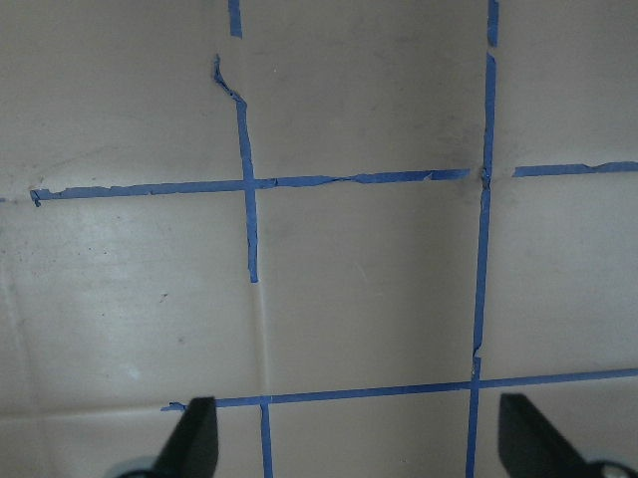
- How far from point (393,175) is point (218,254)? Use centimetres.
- 19.2 centimetres
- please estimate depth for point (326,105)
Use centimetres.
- 43.7 centimetres
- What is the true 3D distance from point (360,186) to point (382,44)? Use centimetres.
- 13.4 centimetres
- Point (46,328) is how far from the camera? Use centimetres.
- 47.1 centimetres
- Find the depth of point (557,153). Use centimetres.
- 46.3 centimetres
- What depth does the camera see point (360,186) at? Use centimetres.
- 45.8 centimetres
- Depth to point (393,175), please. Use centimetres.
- 45.7 centimetres
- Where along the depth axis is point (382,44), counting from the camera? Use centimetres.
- 42.7 centimetres
